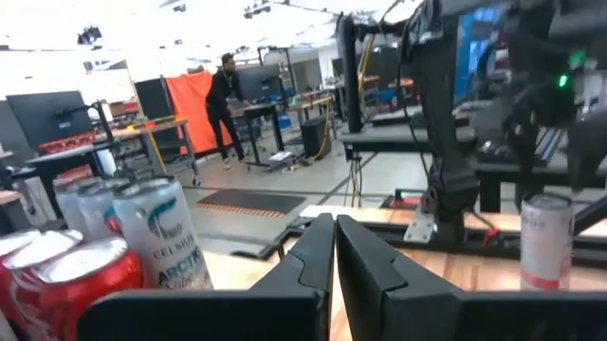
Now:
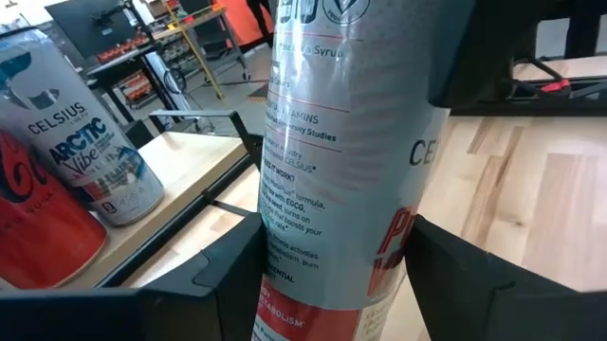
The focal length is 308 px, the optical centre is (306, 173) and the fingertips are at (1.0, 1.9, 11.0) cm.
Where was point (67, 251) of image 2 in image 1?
out of view
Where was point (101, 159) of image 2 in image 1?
[193, 282]
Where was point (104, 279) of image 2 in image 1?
out of view
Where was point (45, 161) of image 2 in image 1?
[151, 281]
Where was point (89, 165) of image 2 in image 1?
[184, 286]
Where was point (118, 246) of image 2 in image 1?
out of view
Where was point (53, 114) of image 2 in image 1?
[175, 242]
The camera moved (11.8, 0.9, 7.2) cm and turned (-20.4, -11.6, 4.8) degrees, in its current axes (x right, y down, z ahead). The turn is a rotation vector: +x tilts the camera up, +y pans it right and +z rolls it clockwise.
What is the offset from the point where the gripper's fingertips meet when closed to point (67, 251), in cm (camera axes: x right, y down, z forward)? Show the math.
In image 1: out of view, so can't triangulate
Estimated depth ≈ 21.4 cm
Right of the camera ≈ -16.8 cm
Down from the camera ≈ 5.5 cm
From the fingertips = (right, down, depth) − fingertips = (-16.8, 5.5, 21.4) − (1.0, 1.9, 11.0) = (-17.8, 3.6, 10.4) cm
Between the fingers? no
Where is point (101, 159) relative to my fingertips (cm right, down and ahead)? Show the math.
In image 1: (193, 282)
Lens distortion: small
With the camera's turn undone = (193, 282) rotated by (20.4, 11.6, -4.8) degrees = (269, 171)
Shift in x = 269 − 101 = 168 px
Pixels from centre = 269 − 306 = -37 px
Depth = (focal length × move right − pixels from centre × move ahead) ÷ shift = (308 × 11.8 − (-37) × 7.2) ÷ 168 = (3634.4 − (-266.4)) ÷ 168 = 3900.8 ÷ 168 = 23.2 cm
Right of the camera ≈ -15.6 cm
Down from the camera ≈ -1.0 cm
From the fingertips = (right, down, depth) − fingertips = (-15.6, -1.0, 23.2) − (1.0, 1.9, 11.0) = (-16.6, -2.9, 12.2) cm
Between the fingers? no
